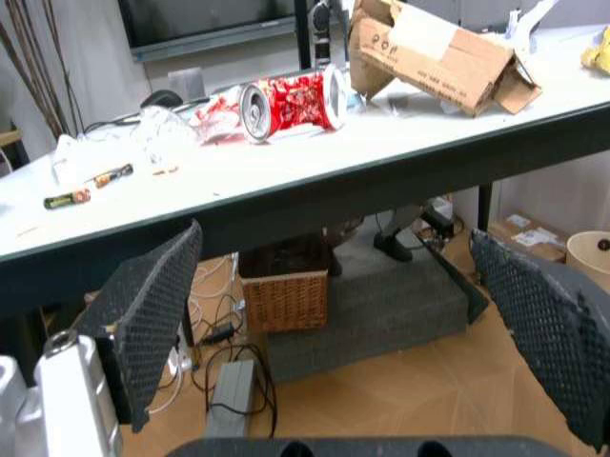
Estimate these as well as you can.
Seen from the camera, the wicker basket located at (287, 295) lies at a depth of 1091mm.
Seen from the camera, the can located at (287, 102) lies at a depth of 378mm.
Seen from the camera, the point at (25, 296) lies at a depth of 259mm.
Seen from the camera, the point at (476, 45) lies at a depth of 330mm.
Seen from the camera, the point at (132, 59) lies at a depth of 2329mm.
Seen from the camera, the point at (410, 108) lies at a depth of 402mm.
